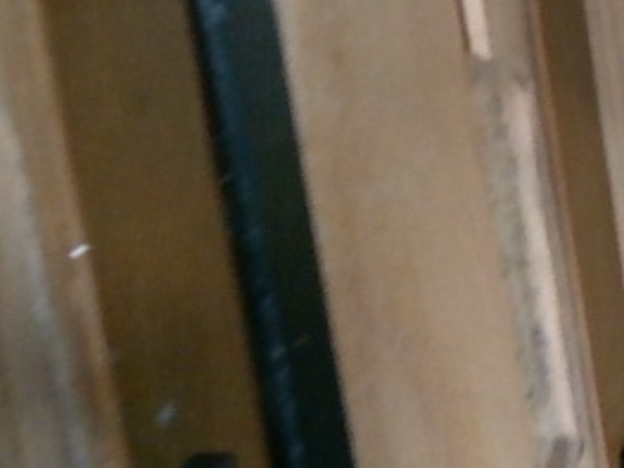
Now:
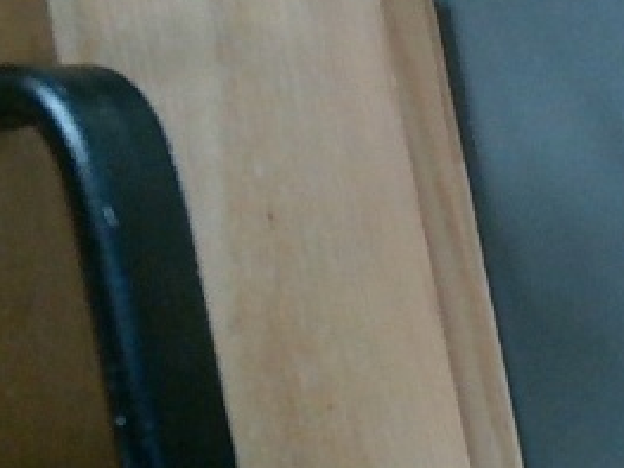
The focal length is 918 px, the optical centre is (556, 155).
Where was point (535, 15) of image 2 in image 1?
out of view
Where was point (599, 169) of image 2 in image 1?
out of view
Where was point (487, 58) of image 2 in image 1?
out of view
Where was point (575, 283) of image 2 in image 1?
out of view
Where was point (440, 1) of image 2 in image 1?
out of view
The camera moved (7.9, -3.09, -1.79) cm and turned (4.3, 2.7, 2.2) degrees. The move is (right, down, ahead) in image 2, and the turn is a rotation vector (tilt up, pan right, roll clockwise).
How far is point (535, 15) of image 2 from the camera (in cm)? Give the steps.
Same point in image 1: out of view, so can't triangulate
Estimated depth ≈ 39.5 cm
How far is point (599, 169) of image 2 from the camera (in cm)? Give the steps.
Same point in image 1: out of view, so can't triangulate
Estimated depth ≈ 39.0 cm
